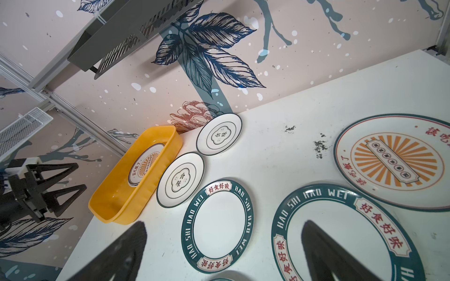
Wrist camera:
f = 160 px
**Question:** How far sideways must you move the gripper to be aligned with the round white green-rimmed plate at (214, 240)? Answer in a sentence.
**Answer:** In the left-right direction, the round white green-rimmed plate at (214, 240) is displaced from the claw by 1.8 centimeters left.

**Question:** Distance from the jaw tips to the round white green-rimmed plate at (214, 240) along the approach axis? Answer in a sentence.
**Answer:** Depth-wise, along the approach, the round white green-rimmed plate at (214, 240) lies in front of the fingers by 14.6 centimeters.

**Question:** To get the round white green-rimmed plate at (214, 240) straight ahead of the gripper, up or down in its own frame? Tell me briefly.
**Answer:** It's down.

